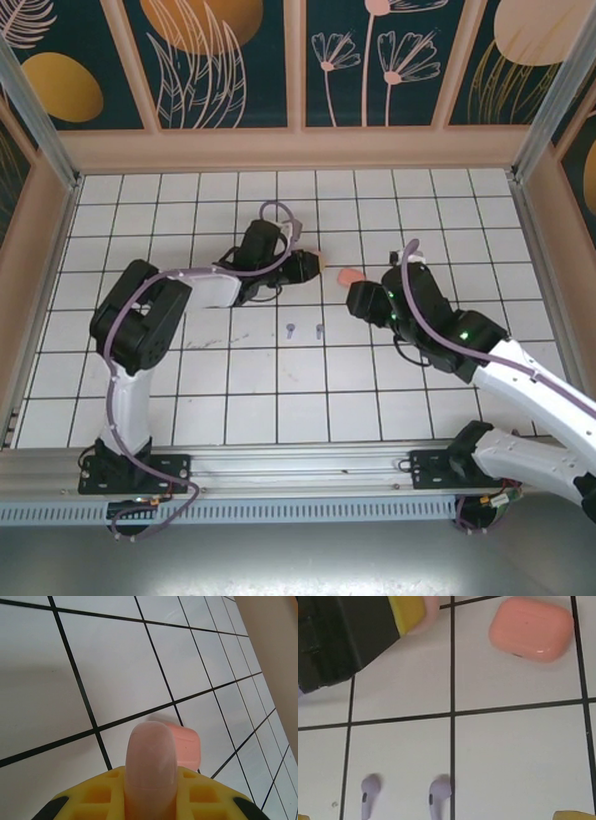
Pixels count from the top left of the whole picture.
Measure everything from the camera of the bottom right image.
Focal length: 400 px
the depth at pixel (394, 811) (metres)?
0.319 m

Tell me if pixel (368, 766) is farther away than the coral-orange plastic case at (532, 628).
yes

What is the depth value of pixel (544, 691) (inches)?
11.8 in

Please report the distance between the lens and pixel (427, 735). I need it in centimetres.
32.6 cm

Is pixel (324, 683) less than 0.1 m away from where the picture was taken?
no

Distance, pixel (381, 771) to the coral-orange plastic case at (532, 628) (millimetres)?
166 mm

